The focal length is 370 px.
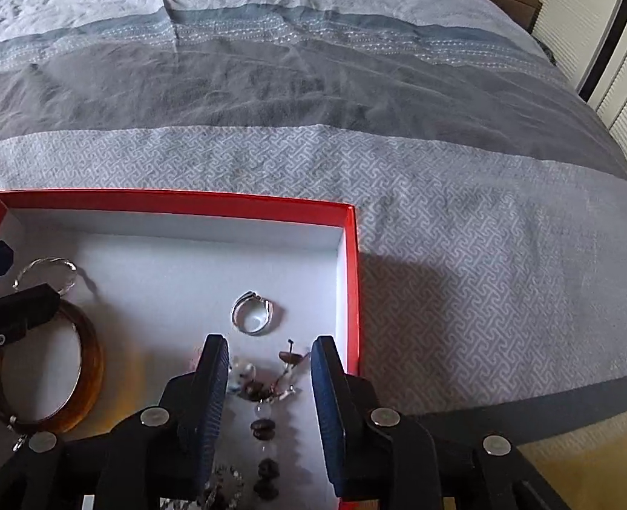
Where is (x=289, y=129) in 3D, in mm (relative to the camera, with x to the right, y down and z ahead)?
(-15, -84, 240)

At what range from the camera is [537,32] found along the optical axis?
1.118 m

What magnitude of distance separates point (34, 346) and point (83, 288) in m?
0.043

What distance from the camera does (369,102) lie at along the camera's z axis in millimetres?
267

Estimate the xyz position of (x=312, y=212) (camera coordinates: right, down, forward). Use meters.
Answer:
(0.000, -0.019, 0.171)

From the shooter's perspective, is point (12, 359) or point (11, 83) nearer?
point (12, 359)

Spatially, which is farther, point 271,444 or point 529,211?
point 529,211

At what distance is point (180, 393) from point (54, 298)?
0.095 m

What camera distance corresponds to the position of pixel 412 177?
22.8cm

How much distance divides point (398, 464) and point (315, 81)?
27.7 centimetres

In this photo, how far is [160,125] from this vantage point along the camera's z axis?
235 mm

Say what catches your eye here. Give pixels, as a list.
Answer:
- silver ring (253, 314)

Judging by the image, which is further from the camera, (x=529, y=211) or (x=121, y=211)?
(x=529, y=211)

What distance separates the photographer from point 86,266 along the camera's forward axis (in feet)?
0.580

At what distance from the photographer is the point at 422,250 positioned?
0.663 ft

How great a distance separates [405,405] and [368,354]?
3.1cm

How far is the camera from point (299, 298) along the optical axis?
0.182m

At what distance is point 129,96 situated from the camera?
25.5cm
